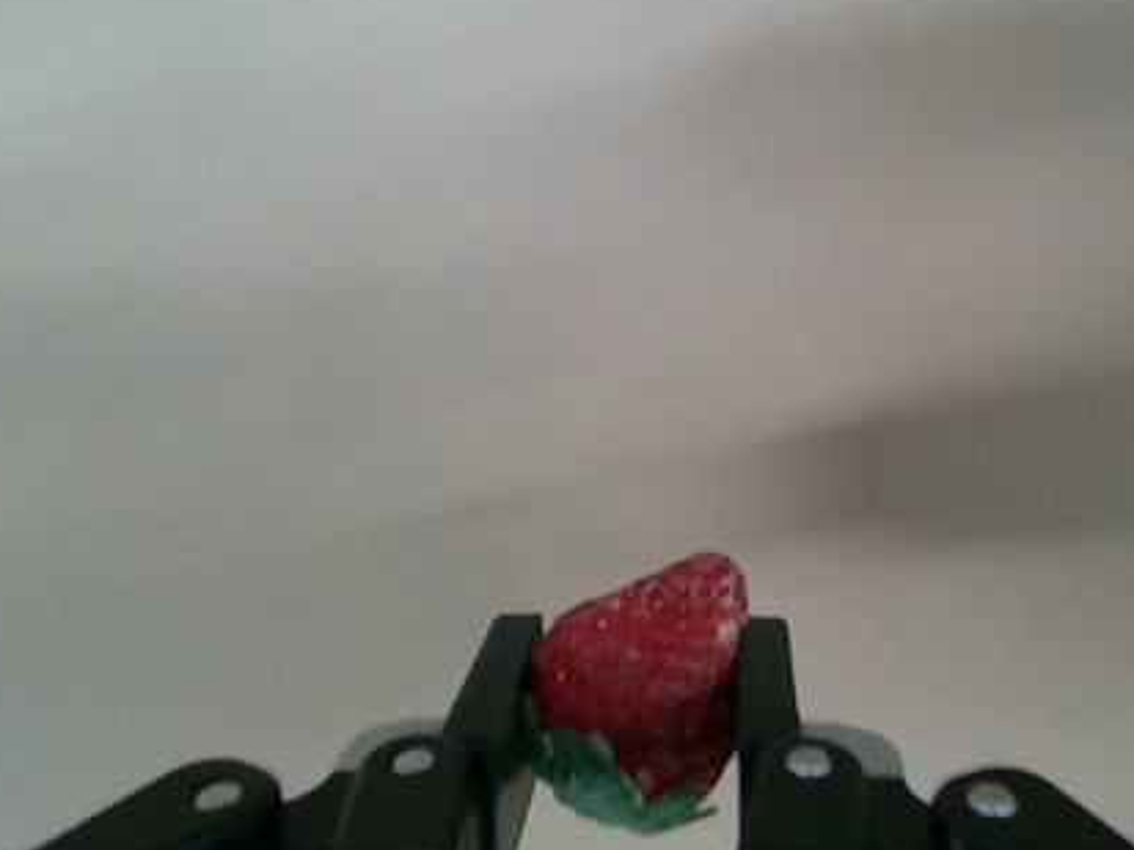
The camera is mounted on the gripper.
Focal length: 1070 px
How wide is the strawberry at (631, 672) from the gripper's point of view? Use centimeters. I'd say 2.6 cm.
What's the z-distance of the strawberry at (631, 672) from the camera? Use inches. That's 5.3 in.
